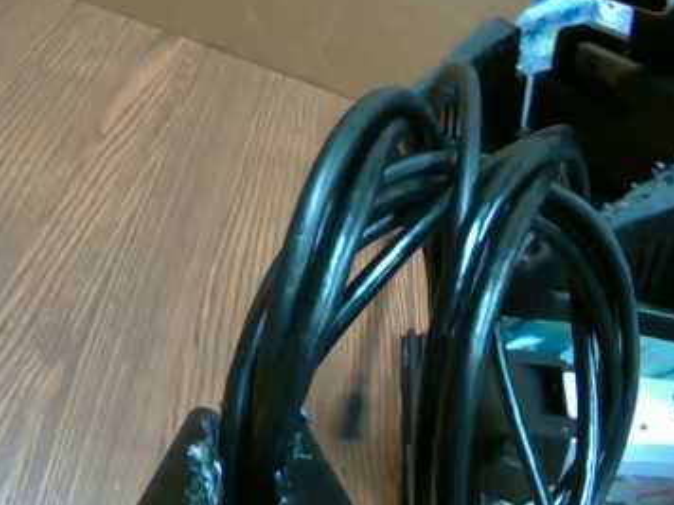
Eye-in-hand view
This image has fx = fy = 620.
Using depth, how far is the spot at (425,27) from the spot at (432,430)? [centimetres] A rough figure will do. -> 79 cm
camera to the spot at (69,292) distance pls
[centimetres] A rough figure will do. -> 52 cm
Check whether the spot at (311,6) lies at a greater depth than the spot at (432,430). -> yes
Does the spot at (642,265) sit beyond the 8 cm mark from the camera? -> yes
